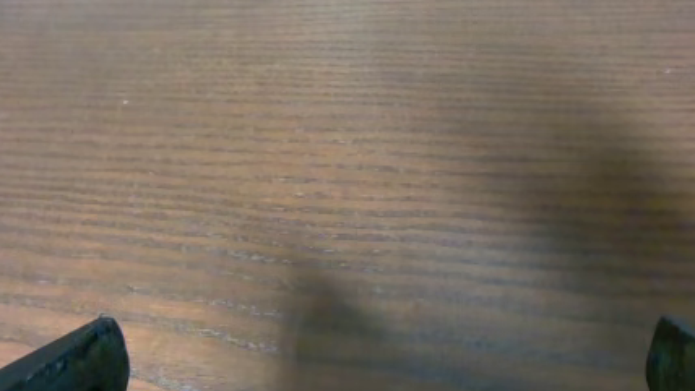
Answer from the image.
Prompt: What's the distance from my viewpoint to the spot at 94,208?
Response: approximately 18.6 cm

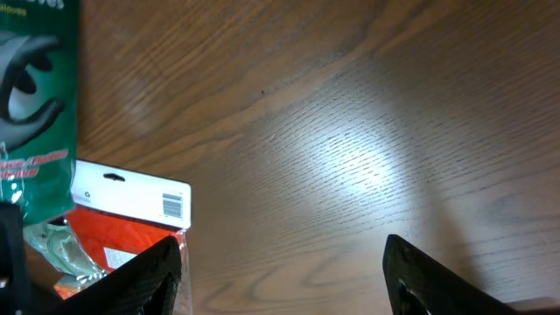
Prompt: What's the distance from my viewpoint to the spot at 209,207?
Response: approximately 34.4 cm

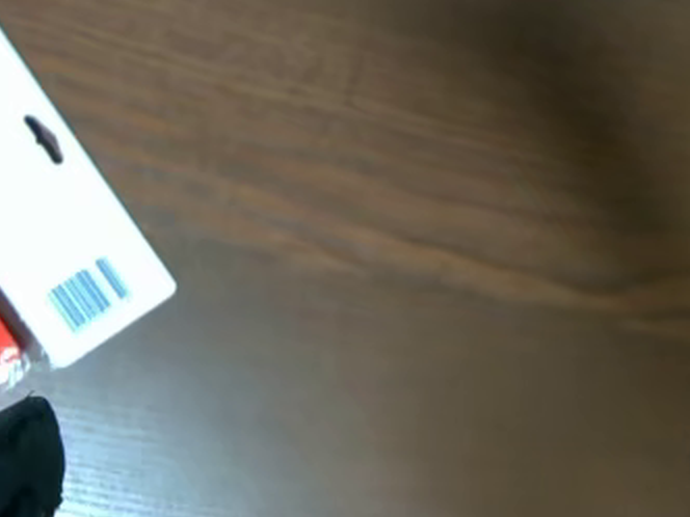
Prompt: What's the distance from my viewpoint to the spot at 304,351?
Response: approximately 35.0 cm

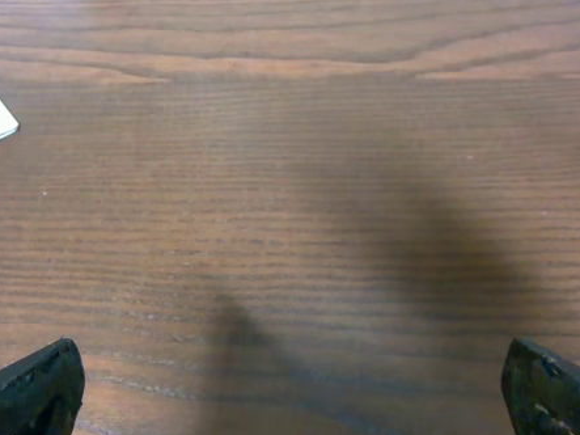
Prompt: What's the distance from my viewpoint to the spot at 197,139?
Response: approximately 21.7 cm

